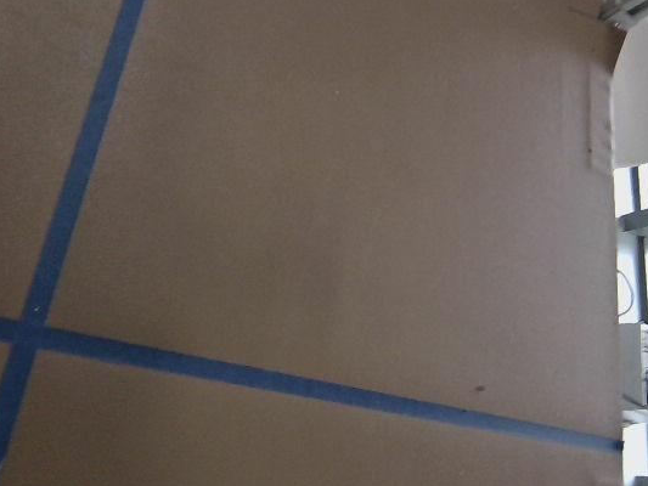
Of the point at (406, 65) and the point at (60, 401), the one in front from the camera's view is the point at (60, 401).
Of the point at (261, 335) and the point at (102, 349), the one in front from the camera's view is the point at (102, 349).
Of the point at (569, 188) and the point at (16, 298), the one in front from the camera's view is the point at (16, 298).
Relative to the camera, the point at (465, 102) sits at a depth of 409 mm.
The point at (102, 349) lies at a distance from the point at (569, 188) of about 366 mm.
